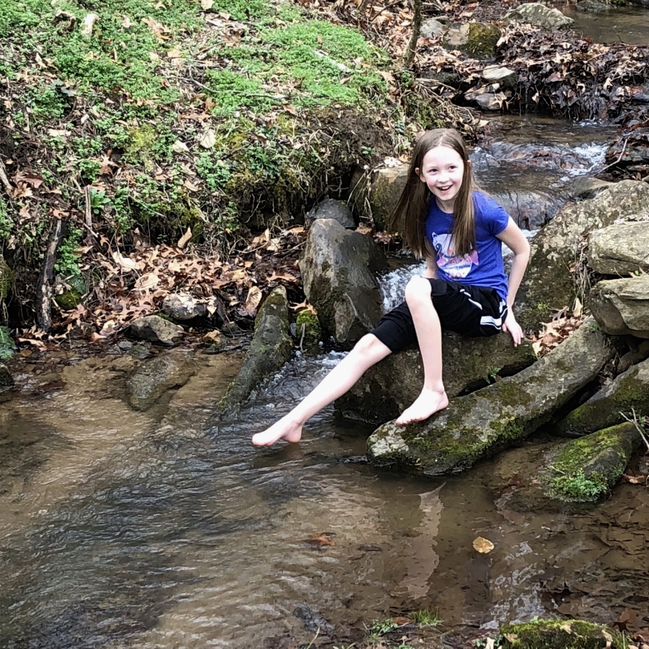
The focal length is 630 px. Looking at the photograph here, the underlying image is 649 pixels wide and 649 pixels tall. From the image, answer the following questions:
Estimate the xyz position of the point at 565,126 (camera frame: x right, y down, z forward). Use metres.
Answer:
(3.27, -2.69, 8.59)

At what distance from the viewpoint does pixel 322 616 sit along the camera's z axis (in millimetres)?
2613

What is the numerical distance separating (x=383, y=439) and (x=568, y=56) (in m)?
7.96

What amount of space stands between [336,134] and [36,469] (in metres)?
4.64

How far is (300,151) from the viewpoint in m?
6.58

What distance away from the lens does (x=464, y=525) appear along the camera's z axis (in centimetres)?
315

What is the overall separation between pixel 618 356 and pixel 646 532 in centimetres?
132

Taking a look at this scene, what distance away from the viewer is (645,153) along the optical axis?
6.83 metres

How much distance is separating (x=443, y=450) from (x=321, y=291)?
204 cm

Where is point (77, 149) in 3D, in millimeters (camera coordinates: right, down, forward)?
(-2370, -1678, 6055)

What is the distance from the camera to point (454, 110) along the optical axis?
8.68m

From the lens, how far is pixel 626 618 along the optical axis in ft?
8.00

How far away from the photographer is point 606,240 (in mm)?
4066

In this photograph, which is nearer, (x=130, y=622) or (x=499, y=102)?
(x=130, y=622)

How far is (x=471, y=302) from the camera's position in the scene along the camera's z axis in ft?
12.4

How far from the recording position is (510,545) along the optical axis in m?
2.96

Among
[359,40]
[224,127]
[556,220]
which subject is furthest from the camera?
[359,40]

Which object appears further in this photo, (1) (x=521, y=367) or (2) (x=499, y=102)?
(2) (x=499, y=102)

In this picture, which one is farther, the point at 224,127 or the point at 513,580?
the point at 224,127

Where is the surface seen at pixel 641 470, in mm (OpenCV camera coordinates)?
(1680, 774, 3348)

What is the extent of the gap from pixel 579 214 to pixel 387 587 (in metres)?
3.34

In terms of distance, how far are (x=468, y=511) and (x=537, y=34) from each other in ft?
32.9

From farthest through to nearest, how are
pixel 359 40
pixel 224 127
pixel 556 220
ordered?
1. pixel 359 40
2. pixel 224 127
3. pixel 556 220
